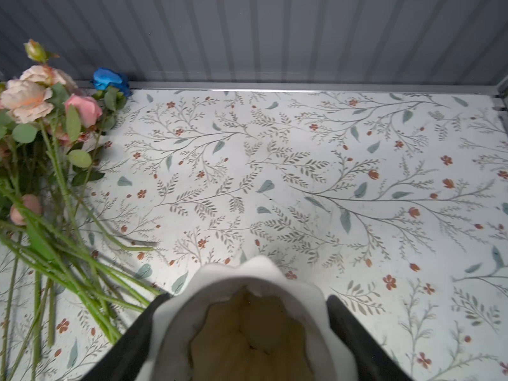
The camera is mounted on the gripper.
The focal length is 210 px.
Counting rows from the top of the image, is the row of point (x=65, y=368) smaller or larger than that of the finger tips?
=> larger
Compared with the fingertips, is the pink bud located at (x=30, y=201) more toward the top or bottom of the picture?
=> top
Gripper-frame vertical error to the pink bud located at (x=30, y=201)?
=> down: 8.9 cm
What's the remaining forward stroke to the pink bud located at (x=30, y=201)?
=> about 23.7 cm
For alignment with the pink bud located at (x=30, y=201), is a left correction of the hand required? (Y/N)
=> Y
